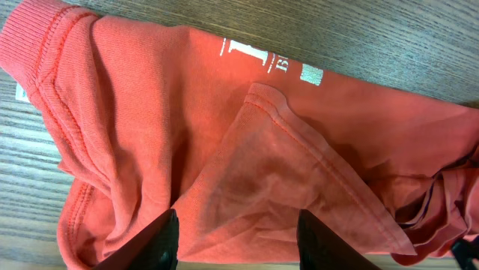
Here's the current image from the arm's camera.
The Euclidean distance from the gripper fingertips to the red cloth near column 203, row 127 is 71 millimeters.
